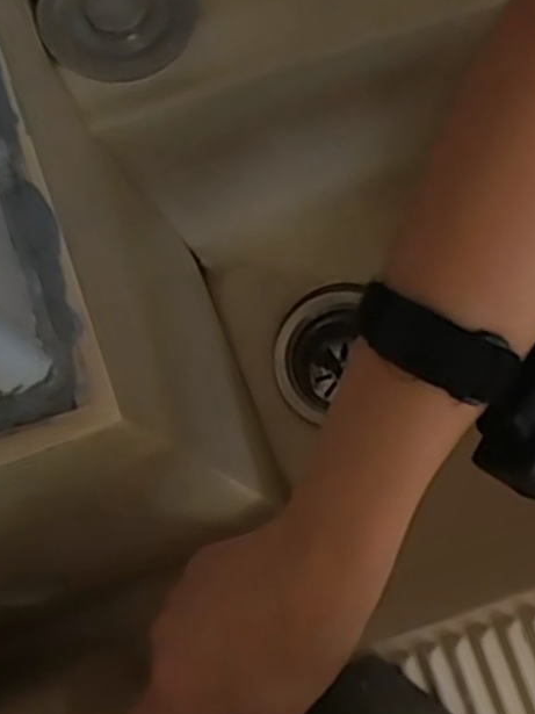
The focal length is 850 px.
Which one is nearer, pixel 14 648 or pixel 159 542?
pixel 159 542

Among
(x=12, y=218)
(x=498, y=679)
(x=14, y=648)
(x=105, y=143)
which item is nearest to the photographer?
(x=12, y=218)

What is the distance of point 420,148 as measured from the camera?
2.021 feet

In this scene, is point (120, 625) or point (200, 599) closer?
point (200, 599)

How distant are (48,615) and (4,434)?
1.063 ft

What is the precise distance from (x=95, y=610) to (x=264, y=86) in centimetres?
38.1

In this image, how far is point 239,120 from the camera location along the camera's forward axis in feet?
1.692

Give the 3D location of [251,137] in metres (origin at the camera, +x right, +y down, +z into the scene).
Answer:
(-0.010, -0.139, 0.537)

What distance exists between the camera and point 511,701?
0.438 meters

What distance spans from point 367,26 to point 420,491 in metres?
0.287

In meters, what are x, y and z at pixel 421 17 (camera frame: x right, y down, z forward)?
(0.090, -0.198, 0.483)

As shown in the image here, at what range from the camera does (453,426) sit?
321mm

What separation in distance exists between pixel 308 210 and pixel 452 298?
1.116ft

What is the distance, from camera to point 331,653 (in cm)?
32.2

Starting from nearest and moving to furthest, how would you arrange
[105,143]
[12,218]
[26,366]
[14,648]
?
[26,366] → [12,218] → [105,143] → [14,648]

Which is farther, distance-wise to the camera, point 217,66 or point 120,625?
point 120,625

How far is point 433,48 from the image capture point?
0.505m

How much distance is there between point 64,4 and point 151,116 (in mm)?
74

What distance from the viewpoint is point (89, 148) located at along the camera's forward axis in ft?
1.625

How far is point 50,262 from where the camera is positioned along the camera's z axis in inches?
14.11

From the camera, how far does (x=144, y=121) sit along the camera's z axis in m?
0.492

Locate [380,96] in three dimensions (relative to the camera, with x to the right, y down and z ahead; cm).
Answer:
(7.3, -16.9, 54.0)

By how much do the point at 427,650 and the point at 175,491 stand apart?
15.9cm
